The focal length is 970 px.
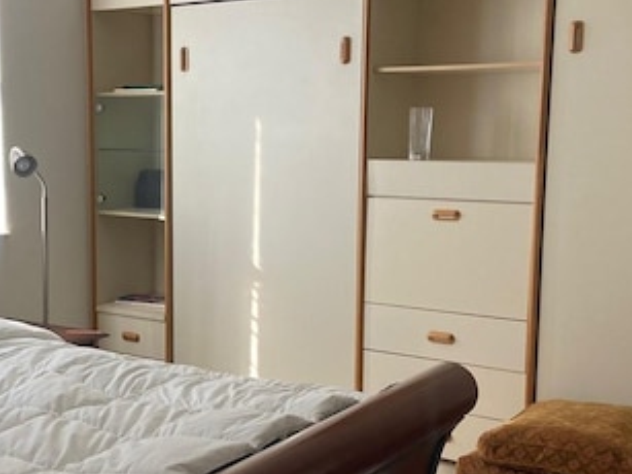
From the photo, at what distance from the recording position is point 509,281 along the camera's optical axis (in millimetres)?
3632

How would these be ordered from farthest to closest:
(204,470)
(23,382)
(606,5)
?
(606,5), (23,382), (204,470)

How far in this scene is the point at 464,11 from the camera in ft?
13.5

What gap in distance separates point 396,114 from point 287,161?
0.49m

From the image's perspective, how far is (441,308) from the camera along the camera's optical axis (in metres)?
3.77

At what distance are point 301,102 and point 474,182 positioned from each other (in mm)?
826

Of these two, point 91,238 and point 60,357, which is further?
point 91,238

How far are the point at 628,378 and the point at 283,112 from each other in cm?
171

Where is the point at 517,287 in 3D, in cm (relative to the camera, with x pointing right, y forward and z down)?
(73, 362, 19)

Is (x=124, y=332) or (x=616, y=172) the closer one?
(x=616, y=172)

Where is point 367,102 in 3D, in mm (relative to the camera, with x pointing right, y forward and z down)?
(199, 3905, -533)

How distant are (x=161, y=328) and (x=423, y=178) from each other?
1.48 metres

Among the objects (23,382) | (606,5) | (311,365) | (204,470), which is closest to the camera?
(204,470)

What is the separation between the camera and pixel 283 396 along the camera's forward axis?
247 cm

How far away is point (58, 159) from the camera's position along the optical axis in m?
4.46

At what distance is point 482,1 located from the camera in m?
4.07

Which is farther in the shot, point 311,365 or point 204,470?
point 311,365

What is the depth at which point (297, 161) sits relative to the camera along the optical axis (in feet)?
13.4

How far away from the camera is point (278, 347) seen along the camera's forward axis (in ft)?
13.7

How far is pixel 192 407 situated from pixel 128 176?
256 centimetres

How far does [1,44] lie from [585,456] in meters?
2.91

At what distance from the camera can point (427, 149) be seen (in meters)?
3.99

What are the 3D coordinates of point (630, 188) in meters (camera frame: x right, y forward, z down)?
(1.06, 3.43, -0.16)
